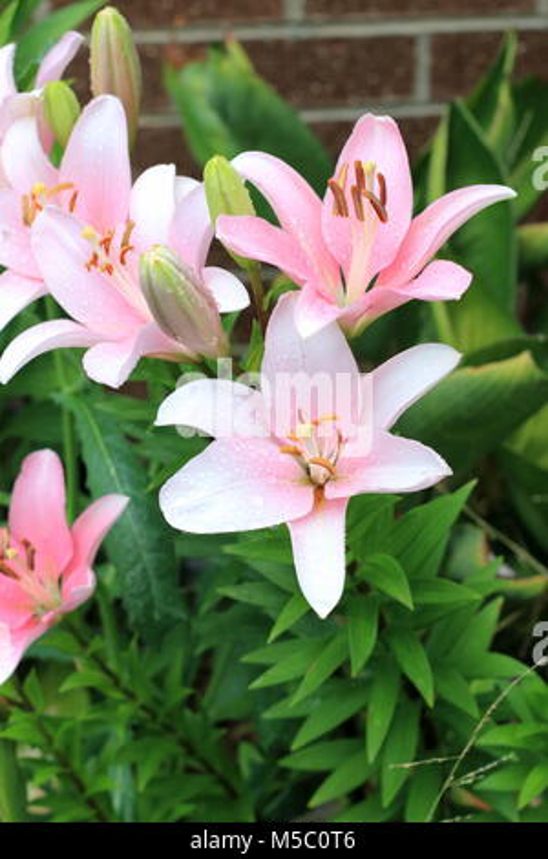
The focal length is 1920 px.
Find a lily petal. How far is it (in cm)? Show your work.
Pixel: (399, 192)
Endpoints: (364, 287), (382, 117)
Size in pixels = √((382 − 364)² + (287 − 117)²) = 171 px
Physical size ≈ 7.9 cm
Depth = focal length × physical size / size in pixels = 1920 × 7.9 / 171 = 88.7 cm
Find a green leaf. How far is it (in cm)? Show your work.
Pixel: (136, 523)
Endpoints: (88, 399), (165, 627)
Size in pixels = √((165 − 88)² + (627 − 399)²) = 241 px
Physical size ≈ 13.3 cm
Depth = focal length × physical size / size in pixels = 1920 × 13.3 / 241 = 106.0 cm
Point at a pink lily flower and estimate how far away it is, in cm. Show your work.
Pixel: (304, 445)
Endpoints: (172, 525), (457, 353)
Size in pixels = √((457 − 172)² + (525 − 353)²) = 333 px
Physical size ≈ 15.0 cm
Depth = focal length × physical size / size in pixels = 1920 × 15.0 / 333 = 86.5 cm
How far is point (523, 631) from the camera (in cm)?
131.0
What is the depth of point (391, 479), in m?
0.849
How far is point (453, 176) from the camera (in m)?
1.374
